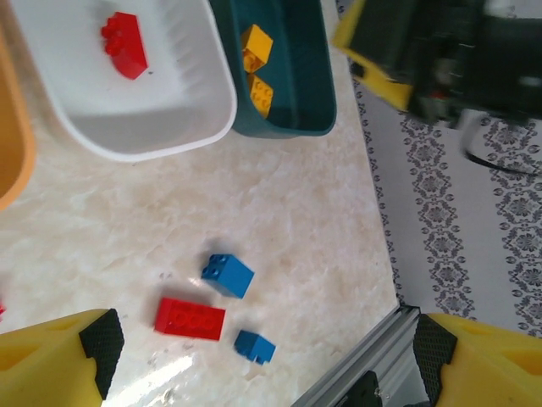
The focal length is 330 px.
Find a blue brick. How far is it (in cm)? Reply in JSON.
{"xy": [226, 275], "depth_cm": 33.8}
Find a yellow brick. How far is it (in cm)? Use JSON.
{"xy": [257, 42], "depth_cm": 40.0}
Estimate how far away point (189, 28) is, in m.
0.332
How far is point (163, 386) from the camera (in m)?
0.312
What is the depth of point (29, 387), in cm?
6.0
